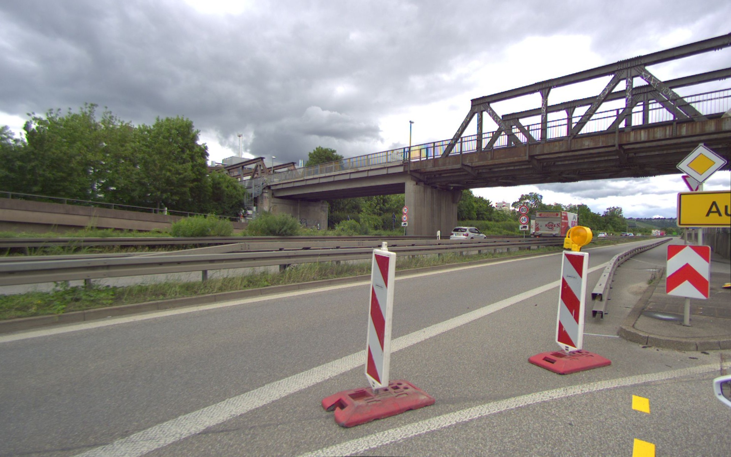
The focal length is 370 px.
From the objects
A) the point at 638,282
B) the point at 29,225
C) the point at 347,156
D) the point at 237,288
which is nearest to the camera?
the point at 237,288

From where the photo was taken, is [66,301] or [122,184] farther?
[122,184]

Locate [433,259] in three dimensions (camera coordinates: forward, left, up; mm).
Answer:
(14016, -2443, -1016)

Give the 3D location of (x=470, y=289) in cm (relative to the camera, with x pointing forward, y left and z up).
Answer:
(920, -250, -137)

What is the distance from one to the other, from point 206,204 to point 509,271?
42.9m

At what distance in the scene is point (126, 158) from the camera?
128 feet

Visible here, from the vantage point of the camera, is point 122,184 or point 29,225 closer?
point 29,225

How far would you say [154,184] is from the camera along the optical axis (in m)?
37.8

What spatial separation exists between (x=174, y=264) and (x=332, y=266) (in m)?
4.07

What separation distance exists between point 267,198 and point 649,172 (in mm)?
39213

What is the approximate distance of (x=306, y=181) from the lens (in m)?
42.8

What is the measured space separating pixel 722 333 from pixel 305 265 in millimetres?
7744

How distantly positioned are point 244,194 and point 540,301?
49.7m

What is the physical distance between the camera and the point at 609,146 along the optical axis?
22.8 metres

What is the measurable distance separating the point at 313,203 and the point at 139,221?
28799 millimetres

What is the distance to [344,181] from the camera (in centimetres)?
3912

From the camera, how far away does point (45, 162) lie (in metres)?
30.4

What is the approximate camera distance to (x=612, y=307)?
7.39 meters

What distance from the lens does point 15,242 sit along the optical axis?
12763mm

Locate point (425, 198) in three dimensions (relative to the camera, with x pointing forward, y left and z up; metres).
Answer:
(34.04, -5.24, 2.84)

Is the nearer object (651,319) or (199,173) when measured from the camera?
(651,319)

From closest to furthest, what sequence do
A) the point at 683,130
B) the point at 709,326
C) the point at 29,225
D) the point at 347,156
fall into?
the point at 709,326 → the point at 683,130 → the point at 29,225 → the point at 347,156

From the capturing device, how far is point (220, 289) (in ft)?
24.6
